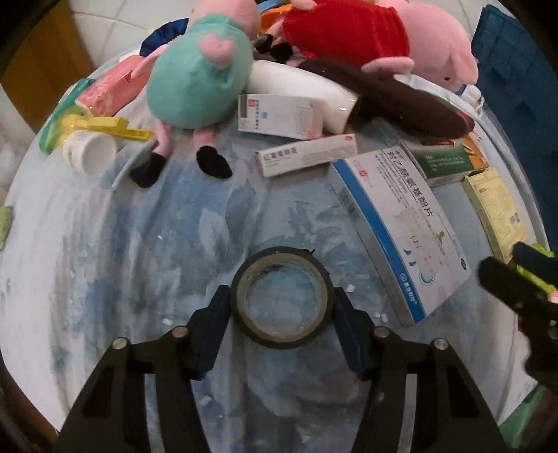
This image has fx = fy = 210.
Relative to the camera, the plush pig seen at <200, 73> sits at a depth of 10 cm.
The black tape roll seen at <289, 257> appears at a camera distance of 12 cm.
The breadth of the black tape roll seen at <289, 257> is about 5 cm.
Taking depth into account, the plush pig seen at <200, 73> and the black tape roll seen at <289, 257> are 13 cm apart.
